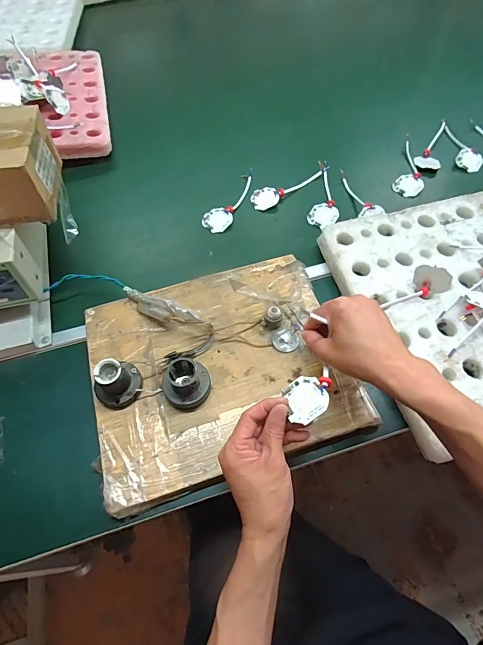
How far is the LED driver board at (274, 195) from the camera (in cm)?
70.2
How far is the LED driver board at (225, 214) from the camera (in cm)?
68.3
